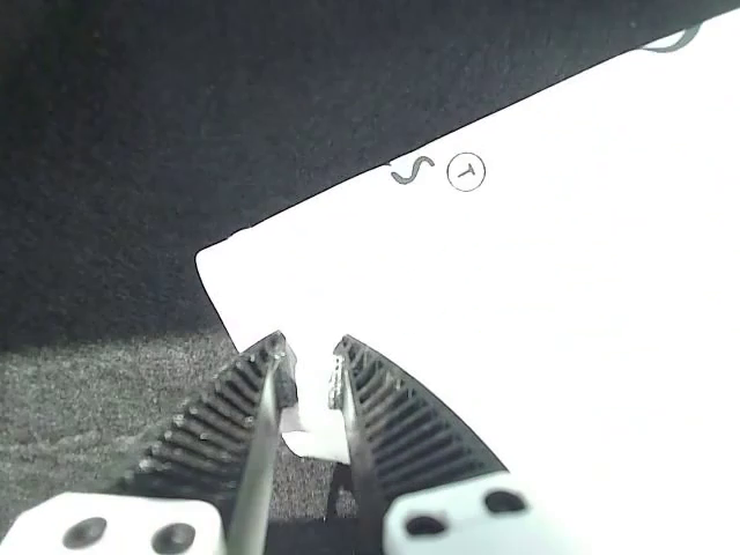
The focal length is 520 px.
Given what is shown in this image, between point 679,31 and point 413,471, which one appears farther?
point 679,31

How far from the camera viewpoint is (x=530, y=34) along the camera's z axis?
146 mm

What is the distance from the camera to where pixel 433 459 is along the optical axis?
89 mm

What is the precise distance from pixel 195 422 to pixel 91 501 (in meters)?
0.02

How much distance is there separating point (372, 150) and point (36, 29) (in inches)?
3.85

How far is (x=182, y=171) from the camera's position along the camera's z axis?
0.15m

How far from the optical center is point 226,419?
0.10 metres

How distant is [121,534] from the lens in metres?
0.07

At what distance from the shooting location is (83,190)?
155 mm

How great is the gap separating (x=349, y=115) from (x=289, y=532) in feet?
0.49

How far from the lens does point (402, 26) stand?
5.71 inches

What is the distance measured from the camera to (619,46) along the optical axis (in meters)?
0.15

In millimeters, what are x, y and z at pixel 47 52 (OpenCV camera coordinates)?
(-86, -60, 145)

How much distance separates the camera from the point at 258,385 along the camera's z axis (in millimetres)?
111

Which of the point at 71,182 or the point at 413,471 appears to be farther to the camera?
the point at 71,182

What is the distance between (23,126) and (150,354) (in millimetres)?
76

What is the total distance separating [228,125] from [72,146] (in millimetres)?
46

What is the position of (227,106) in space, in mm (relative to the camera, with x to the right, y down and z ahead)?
(-37, -46, 150)

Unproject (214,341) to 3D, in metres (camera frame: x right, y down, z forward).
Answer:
(-0.046, 0.023, 0.169)

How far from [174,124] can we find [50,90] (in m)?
0.04

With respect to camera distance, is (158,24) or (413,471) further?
(158,24)
